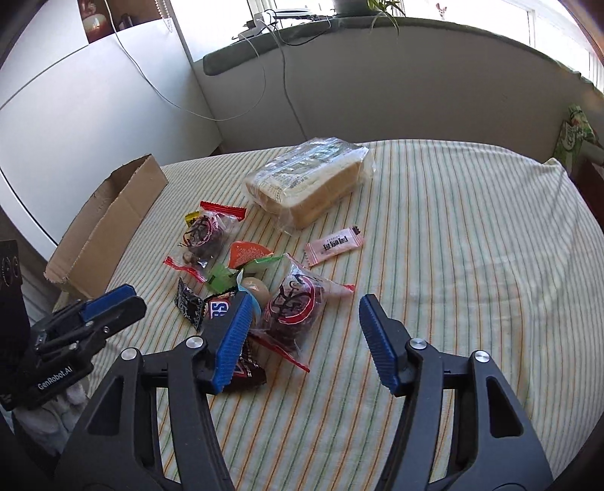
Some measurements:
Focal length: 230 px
Along the optical axis, the bagged bread located at x=306, y=185 lies beyond the spot at pixel x=284, y=296 by 57 millimetres.
Between the spot at pixel x=237, y=84 and the spot at pixel x=173, y=280, the one more in the foreground is the spot at pixel x=173, y=280.
The camera depth at the spot at pixel x=263, y=254 is 174 millimetres.
The spot at pixel x=242, y=310 sits 100 millimetres from the camera.
The spot at pixel x=187, y=292 is at a depth of 174 millimetres.
